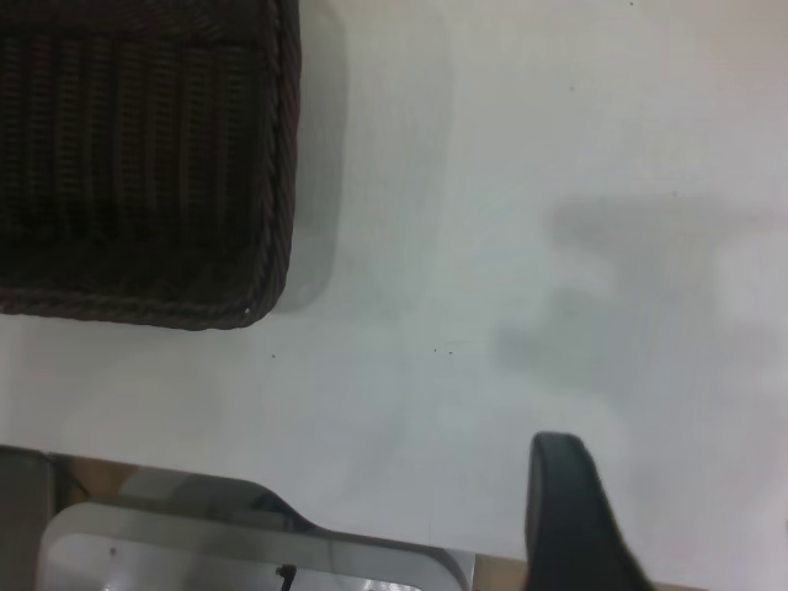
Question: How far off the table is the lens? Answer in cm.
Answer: 46.9 centimetres

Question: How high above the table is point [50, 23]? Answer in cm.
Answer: 1.7 centimetres

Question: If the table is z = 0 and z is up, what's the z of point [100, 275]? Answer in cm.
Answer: 7.4 centimetres

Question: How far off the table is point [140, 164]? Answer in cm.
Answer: 1.5 centimetres

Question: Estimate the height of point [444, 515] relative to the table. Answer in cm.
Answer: 0.0 centimetres

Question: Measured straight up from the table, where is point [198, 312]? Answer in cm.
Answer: 9.8 centimetres

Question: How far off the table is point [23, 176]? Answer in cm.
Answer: 1.6 centimetres

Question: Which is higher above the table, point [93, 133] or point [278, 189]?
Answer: point [278, 189]

